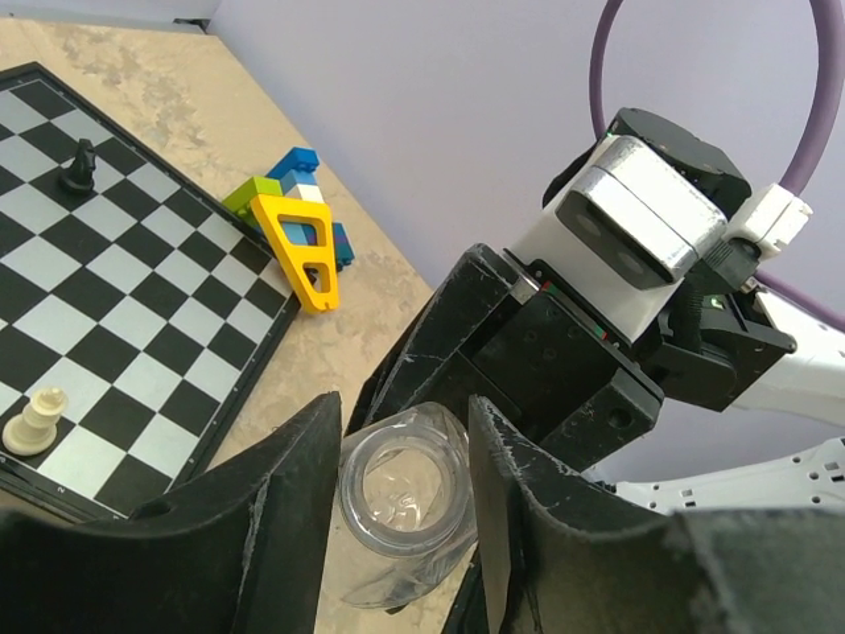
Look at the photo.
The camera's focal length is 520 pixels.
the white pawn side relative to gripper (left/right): left
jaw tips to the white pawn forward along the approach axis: 6.9 cm
